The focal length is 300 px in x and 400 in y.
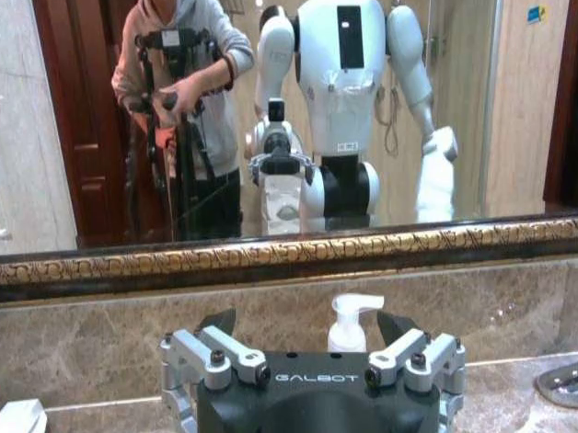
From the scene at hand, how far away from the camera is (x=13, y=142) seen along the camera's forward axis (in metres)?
0.744

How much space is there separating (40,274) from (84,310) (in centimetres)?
4.3

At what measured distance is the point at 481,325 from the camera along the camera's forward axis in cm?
29.9

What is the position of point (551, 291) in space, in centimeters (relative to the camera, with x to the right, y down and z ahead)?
(25.9, 5.6, 29.4)

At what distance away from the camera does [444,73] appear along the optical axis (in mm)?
2196

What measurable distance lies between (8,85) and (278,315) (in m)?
0.850

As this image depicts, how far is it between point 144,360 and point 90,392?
0.064 metres

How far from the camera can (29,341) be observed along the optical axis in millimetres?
293

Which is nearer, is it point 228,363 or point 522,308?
point 228,363

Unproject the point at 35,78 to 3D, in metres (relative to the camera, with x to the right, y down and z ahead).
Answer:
(-0.685, -0.279, 0.820)

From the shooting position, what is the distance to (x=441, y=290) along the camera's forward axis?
0.954ft

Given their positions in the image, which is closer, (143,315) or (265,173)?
(143,315)

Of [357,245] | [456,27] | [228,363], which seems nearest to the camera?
[228,363]

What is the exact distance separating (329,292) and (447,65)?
232.2 cm

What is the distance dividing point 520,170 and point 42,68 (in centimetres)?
205.5

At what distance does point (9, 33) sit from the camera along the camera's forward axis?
0.746 meters

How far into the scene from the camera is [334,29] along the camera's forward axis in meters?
0.580

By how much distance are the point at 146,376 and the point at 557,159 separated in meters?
1.795

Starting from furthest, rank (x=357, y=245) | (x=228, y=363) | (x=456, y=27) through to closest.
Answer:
(x=456, y=27)
(x=357, y=245)
(x=228, y=363)

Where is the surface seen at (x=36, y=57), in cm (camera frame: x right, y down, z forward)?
(-68.6, -32.4, 82.5)

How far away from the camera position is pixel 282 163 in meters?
0.443

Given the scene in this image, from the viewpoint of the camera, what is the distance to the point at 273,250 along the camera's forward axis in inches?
10.81

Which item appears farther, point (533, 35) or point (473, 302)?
point (533, 35)
